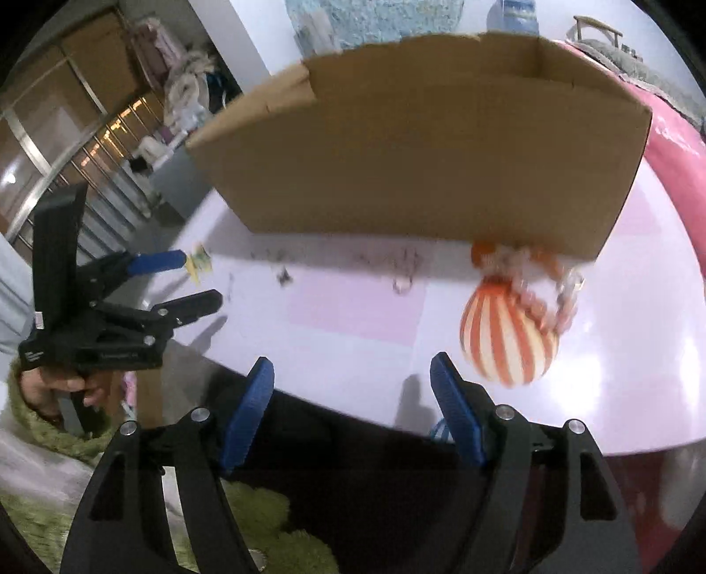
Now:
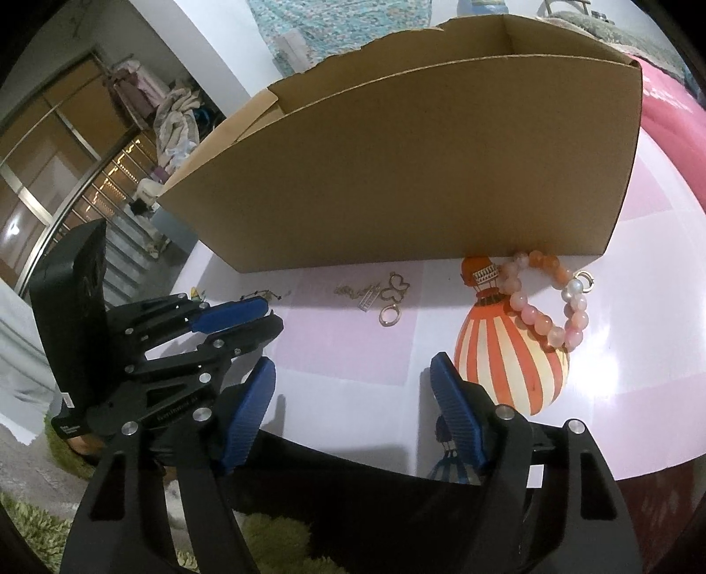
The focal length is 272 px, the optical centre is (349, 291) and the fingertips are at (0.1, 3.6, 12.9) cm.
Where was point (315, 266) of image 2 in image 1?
[332, 234]
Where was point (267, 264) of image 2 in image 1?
[283, 227]
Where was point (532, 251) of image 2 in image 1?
[534, 246]
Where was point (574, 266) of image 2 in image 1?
[569, 265]
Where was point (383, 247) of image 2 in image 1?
[402, 224]
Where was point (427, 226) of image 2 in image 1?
[447, 211]
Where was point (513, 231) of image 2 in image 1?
[520, 227]
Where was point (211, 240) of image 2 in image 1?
[229, 199]
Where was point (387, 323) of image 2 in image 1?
[400, 291]
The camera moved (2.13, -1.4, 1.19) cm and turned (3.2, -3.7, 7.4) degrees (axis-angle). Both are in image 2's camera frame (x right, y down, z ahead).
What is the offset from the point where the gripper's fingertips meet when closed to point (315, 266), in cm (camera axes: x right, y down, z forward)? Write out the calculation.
Same point in image 1: (332, 234)
Lens distortion: small
Without the rotation = (332, 234) rotated by (-3.2, 3.7, -7.4) degrees = (343, 251)
Shift in x = 343 - 315 = 28 px
Pixels from centre = 343 - 349 = -6 px
Depth = (focal length * move right - pixels from centre * move ahead) / shift = (272 * 2.13 - (-6) * 1.19) / 28 = (579.36 - (-7.14)) / 28 = 586.5 / 28 = 20.9 cm
Right of the camera = (x - centre x) * depth / focal length = (315 - 349) * 20.9 / 272 = -2.6 cm
Down from the camera = (y - centre y) * depth / focal length = (266 - 291) * 20.9 / 272 = -1.9 cm
From the fingertips = (right, down, depth) - fingertips = (-2.6, -1.9, 20.9) - (0.1, 3.6, 12.9) = (-2.7, -5.5, 8.0) cm
If I closed now, would that point be between the fingertips? no
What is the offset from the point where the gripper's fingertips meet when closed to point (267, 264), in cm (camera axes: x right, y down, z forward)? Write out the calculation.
Same point in image 1: (283, 227)
Lens distortion: small
Without the rotation = (283, 227) rotated by (-3.2, 3.7, -7.4) degrees = (295, 251)
Shift in x = 295 - 267 = 28 px
Pixels from centre = 295 - 349 = -54 px
Depth = (focal length * move right - pixels from centre * move ahead) / shift = (272 * 2.13 - (-54) * 1.19) / 28 = (579.36 - (-64.26)) / 28 = 643.62 / 28 = 23.0 cm
Right of the camera ~ -7.2 cm
Down from the camera ~ -2.4 cm
From the fingertips = (right, down, depth) - fingertips = (-7.2, -2.4, 23.0) - (0.1, 3.6, 12.9) = (-7.3, -6.0, 10.1) cm
If I closed now, would that point be between the fingertips? no
